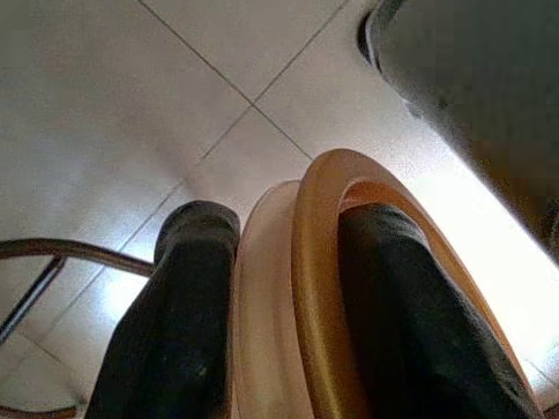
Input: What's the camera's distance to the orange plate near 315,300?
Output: 7.4 cm
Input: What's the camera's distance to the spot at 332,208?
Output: 9.6 cm
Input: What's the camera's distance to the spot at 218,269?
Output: 7.4 cm
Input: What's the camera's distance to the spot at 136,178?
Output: 62.1 cm
